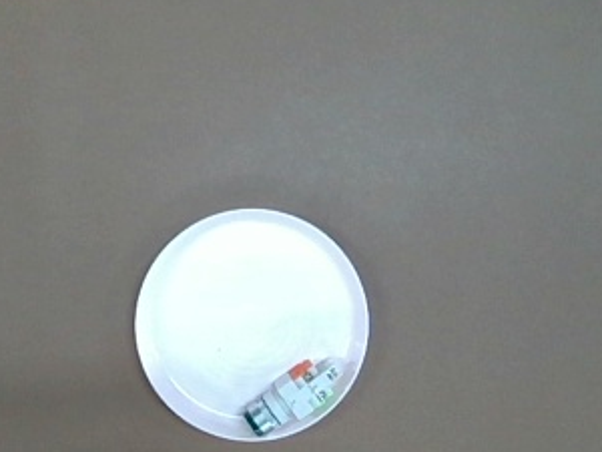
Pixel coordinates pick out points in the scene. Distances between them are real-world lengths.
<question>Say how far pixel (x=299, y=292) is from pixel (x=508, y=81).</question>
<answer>Pixel (x=299, y=292) and pixel (x=508, y=81) sit about 24 centimetres from each other.</answer>
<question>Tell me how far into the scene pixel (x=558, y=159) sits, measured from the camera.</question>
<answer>Pixel (x=558, y=159) is at a depth of 66 centimetres.</answer>
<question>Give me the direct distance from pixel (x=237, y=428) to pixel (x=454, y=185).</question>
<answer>A string stretched from pixel (x=237, y=428) to pixel (x=454, y=185) would measure 26 centimetres.</answer>
